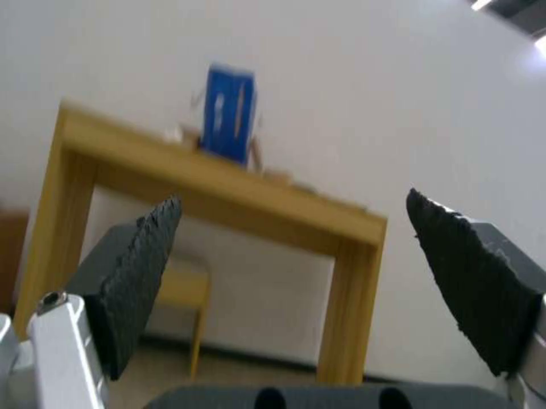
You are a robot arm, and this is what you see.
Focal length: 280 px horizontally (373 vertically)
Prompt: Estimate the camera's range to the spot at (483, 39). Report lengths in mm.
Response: Roughly 1937 mm.

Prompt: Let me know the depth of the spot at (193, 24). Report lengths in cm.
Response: Roughly 149 cm.

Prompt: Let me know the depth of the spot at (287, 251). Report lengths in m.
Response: Roughly 1.62 m.

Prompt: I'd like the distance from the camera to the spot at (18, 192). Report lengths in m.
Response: Roughly 1.29 m.

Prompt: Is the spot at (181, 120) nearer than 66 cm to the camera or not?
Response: No.

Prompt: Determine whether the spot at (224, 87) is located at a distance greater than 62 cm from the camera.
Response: Yes.

